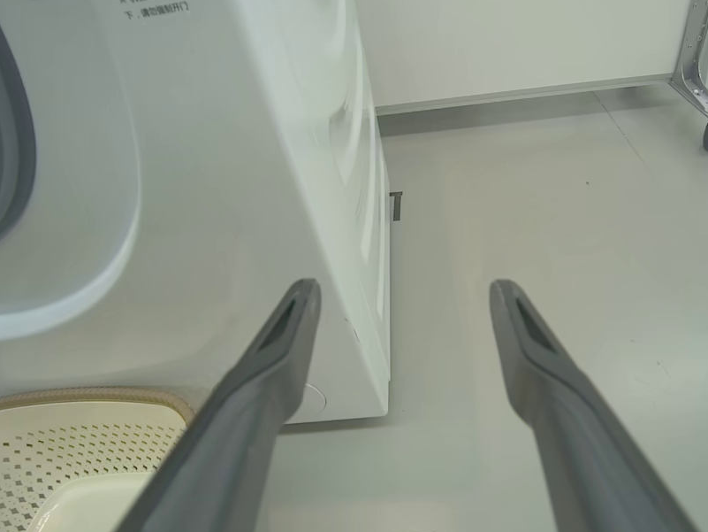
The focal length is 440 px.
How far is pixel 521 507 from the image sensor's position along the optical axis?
14.35 inches

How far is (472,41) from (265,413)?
76.0cm

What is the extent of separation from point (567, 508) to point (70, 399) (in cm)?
43.5

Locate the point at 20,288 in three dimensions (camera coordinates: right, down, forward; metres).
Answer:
(-0.239, 0.016, 0.325)

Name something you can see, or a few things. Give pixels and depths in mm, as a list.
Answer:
- basket (42, 475): 448 mm
- grey gasket (13, 112): 224 mm
- washing machine (219, 155): 218 mm

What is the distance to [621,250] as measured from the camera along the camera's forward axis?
1.775 ft

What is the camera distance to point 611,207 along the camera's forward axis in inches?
23.52

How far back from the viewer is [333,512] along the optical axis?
0.40m

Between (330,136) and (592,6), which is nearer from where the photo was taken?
(330,136)

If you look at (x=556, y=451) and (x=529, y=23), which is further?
(x=529, y=23)

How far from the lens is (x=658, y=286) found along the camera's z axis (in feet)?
1.61

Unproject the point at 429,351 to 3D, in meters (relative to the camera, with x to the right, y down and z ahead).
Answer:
(0.086, 0.097, 0.491)

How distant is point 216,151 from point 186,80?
1.42 inches

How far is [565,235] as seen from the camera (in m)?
0.57

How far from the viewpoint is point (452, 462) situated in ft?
1.32

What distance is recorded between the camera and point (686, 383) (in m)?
0.41

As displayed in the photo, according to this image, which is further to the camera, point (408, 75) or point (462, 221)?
point (408, 75)

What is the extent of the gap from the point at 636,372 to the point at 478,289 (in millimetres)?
193
